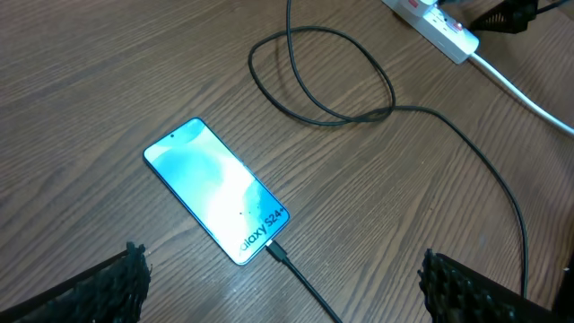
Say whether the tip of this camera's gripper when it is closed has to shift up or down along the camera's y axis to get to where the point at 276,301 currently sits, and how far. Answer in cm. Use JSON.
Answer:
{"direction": "down", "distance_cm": 10.2}

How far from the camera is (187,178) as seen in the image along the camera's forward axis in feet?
0.991

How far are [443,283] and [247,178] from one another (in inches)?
9.75

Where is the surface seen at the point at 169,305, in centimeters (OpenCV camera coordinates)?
(-10.7, 13.0, 26.2)

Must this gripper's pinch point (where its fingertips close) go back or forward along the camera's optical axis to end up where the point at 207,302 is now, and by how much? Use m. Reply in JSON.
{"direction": "forward", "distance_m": 0.174}

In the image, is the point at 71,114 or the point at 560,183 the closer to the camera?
the point at 71,114

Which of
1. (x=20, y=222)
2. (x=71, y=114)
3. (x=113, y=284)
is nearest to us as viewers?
(x=113, y=284)

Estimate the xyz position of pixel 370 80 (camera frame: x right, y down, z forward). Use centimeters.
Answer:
(12.3, -12.1, 43.0)

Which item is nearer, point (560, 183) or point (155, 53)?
point (155, 53)

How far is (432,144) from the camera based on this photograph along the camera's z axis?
0.409 metres

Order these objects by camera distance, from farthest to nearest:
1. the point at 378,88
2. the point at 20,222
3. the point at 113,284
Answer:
the point at 378,88 > the point at 20,222 > the point at 113,284

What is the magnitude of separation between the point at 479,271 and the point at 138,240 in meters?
0.384

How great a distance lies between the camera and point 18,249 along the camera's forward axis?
0.828ft

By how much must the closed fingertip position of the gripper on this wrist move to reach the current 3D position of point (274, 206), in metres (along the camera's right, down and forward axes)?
(-0.013, 0.014, 0.216)

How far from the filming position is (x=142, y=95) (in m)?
0.337

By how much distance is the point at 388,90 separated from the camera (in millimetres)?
431

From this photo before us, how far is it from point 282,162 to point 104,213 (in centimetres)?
18.9

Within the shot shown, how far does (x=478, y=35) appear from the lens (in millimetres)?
542

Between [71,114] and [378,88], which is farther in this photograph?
[378,88]

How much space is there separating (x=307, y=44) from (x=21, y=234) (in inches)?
15.58

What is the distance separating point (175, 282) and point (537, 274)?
17.07 inches

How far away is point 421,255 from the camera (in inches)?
13.35

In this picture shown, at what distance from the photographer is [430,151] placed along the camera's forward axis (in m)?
0.404

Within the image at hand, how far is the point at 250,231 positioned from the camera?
11.67 inches

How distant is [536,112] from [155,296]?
617mm

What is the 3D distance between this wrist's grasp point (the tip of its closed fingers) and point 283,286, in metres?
0.215

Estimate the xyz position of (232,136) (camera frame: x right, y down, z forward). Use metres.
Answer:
(-0.065, -0.030, 0.342)
